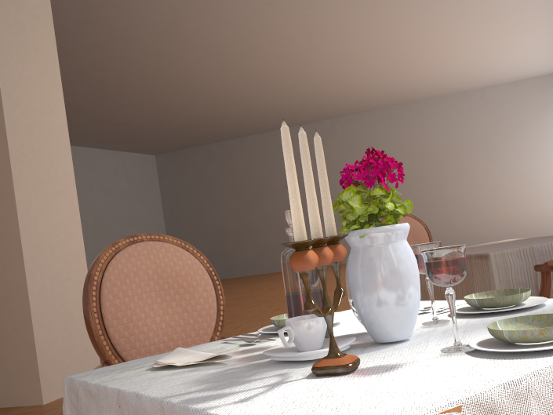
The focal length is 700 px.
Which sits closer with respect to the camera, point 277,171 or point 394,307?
point 394,307

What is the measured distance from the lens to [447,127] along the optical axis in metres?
18.0

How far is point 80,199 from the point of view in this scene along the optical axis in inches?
696

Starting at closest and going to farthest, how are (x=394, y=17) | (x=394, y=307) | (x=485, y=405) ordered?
(x=485, y=405) < (x=394, y=307) < (x=394, y=17)

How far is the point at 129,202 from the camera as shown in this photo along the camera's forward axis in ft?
64.4

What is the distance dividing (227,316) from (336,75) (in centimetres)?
677

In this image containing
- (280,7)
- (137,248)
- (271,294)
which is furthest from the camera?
(271,294)

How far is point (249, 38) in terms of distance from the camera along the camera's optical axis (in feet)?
35.3

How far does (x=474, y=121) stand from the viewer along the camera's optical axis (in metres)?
17.8

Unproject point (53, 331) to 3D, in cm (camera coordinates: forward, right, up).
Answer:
(490, -156, -87)

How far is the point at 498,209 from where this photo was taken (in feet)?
57.6

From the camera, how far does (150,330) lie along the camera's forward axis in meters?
1.79

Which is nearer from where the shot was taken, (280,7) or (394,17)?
(280,7)

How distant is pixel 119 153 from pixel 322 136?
569 cm

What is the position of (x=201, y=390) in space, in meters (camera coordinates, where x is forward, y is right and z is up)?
(0.91, -0.10, -0.24)

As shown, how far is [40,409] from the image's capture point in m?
4.54

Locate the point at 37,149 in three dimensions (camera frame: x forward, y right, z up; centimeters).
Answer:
(505, -171, 41)

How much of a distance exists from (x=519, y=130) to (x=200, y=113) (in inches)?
314

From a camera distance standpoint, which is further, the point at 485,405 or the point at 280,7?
the point at 280,7

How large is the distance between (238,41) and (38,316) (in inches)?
273

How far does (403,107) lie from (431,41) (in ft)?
19.9

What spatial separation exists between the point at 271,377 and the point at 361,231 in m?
0.26

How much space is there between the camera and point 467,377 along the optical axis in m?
0.75
